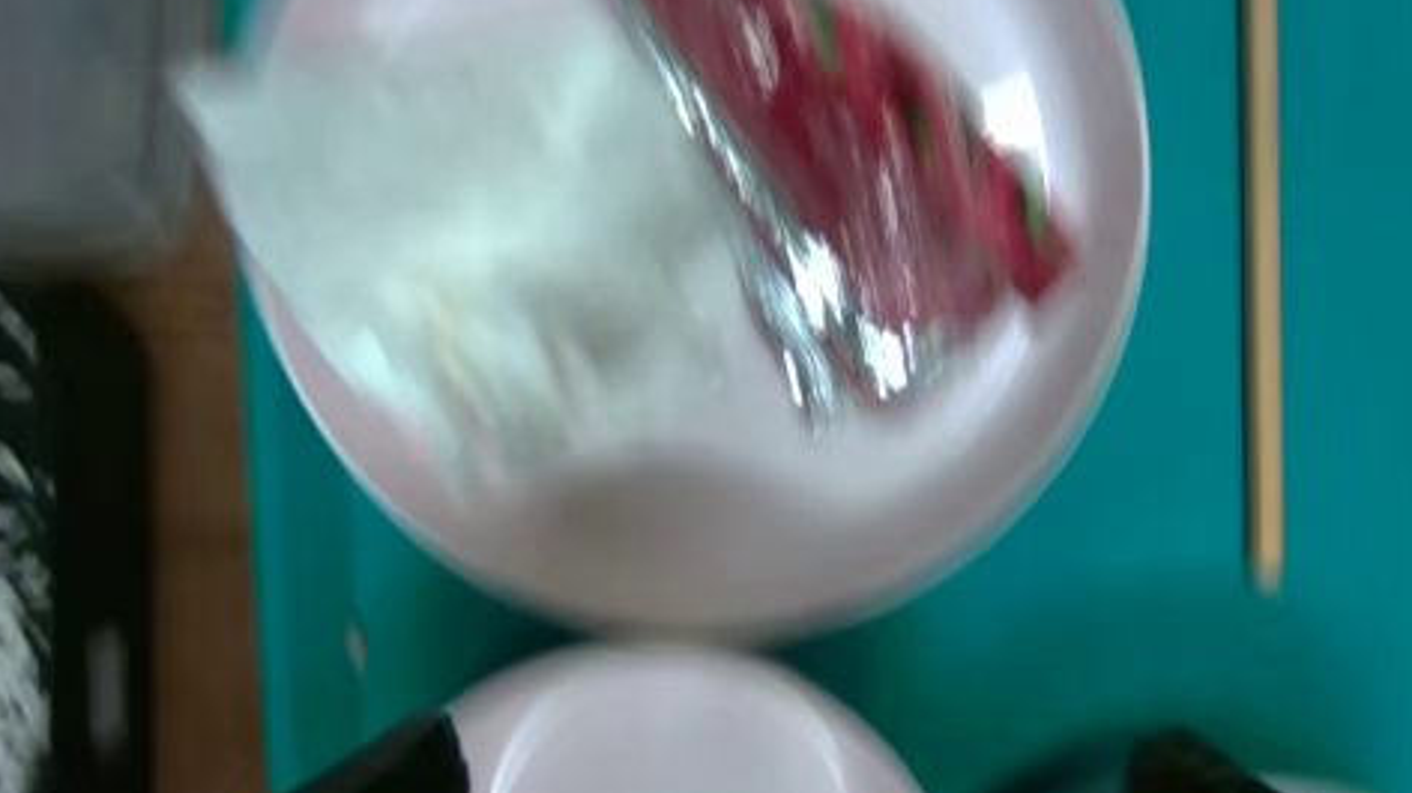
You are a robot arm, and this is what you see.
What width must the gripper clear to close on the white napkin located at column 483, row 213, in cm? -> The white napkin located at column 483, row 213 is roughly 8.9 cm across.
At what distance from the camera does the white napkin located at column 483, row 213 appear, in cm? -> The distance between the lens and the white napkin located at column 483, row 213 is 20.4 cm.
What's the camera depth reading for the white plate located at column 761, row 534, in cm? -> From the lens, the white plate located at column 761, row 534 is about 21.9 cm away.
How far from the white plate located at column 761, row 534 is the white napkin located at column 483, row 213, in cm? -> The estimated distance from the white plate located at column 761, row 534 to the white napkin located at column 483, row 213 is 9.1 cm.
